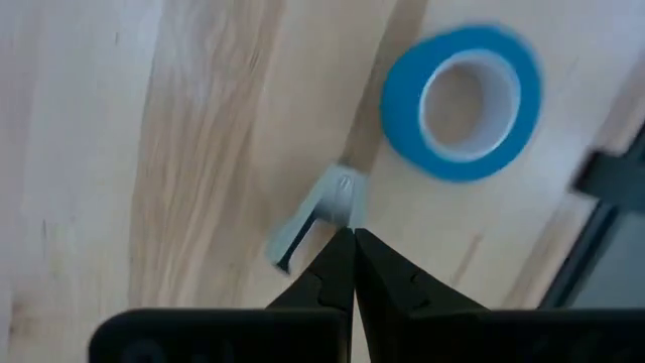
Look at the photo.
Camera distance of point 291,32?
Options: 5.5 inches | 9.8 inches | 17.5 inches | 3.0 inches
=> 5.5 inches
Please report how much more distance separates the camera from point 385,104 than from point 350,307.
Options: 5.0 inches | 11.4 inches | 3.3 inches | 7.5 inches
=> 3.3 inches
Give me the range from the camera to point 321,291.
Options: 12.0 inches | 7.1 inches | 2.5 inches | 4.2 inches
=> 2.5 inches
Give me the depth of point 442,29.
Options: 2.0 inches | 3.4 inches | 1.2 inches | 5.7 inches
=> 5.7 inches
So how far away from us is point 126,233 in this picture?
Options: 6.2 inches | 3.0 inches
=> 6.2 inches
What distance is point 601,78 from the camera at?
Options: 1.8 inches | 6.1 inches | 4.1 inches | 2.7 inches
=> 6.1 inches
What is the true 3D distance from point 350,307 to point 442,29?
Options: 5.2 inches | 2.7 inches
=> 5.2 inches
